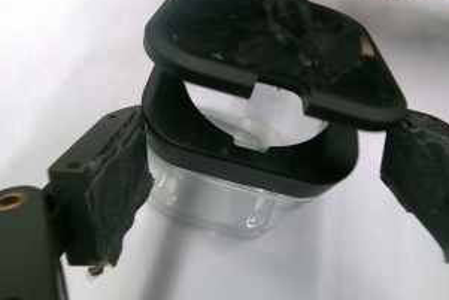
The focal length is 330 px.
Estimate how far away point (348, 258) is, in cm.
17.1
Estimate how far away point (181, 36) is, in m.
0.08
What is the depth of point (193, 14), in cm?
8.9
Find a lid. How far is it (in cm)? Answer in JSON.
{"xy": [236, 36], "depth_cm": 8.6}
